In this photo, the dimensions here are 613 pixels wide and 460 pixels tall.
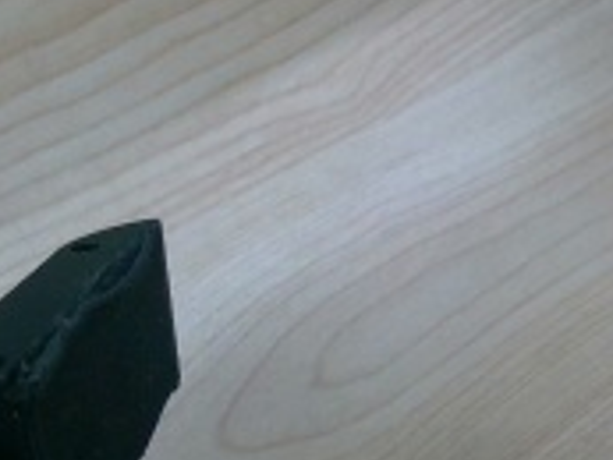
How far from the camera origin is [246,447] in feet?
0.479

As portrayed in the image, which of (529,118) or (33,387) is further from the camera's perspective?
(529,118)

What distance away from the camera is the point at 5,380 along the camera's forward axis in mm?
71

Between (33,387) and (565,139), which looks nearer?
(33,387)

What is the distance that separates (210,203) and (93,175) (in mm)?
28

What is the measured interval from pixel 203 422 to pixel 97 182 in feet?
0.204

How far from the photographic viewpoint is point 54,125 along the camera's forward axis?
0.188m

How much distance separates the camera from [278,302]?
0.162 m

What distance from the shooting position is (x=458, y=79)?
0.626 feet

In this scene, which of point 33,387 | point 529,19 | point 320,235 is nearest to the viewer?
point 33,387

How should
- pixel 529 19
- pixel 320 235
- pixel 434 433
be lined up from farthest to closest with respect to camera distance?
pixel 529 19 > pixel 320 235 > pixel 434 433

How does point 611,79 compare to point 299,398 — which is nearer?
point 299,398

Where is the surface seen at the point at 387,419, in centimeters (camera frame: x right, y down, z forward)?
(1.6, 3.7, 14.7)

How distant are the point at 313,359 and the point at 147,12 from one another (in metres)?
0.104

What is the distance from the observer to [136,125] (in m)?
0.187

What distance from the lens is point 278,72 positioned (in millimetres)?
194

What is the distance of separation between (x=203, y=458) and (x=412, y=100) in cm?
9.7

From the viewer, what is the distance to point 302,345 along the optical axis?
6.15 inches

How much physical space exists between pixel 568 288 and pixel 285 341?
0.061m

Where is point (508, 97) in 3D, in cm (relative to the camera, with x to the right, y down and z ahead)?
(5.0, -3.3, 18.7)

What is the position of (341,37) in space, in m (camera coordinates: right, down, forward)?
(0.010, -0.049, 0.200)

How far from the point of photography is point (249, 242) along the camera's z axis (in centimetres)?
17.0

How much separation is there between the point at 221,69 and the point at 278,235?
5.0 centimetres
